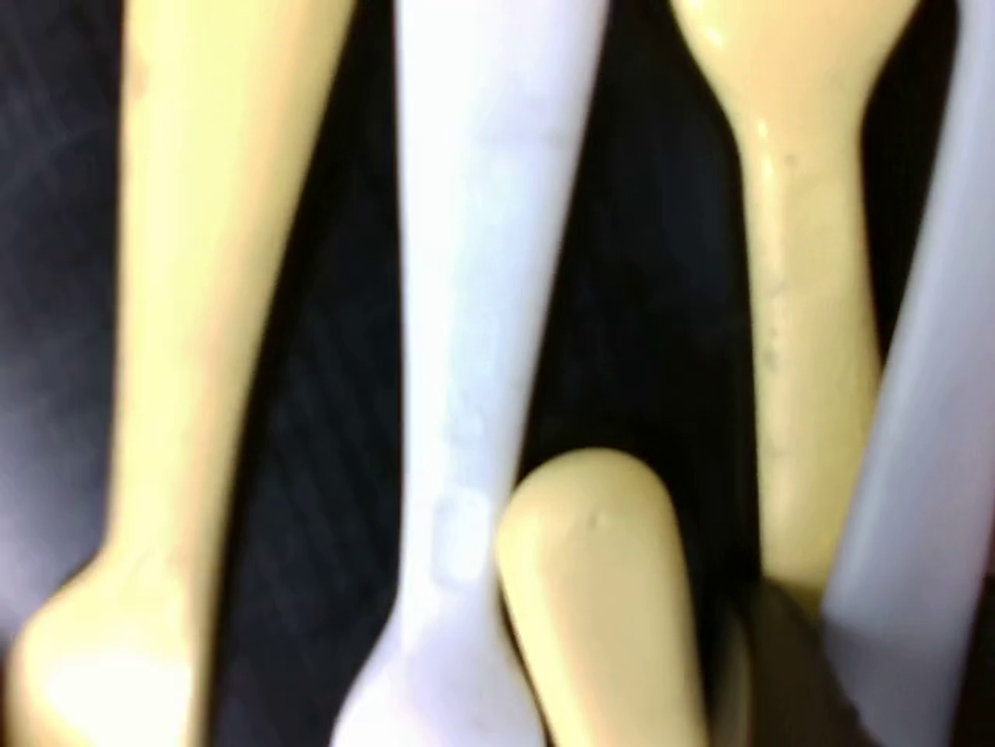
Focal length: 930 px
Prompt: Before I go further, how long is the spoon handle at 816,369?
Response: 2.0 inches

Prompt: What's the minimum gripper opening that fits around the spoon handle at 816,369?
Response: 0.6 inches

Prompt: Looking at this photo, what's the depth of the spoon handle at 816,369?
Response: 4.3 inches

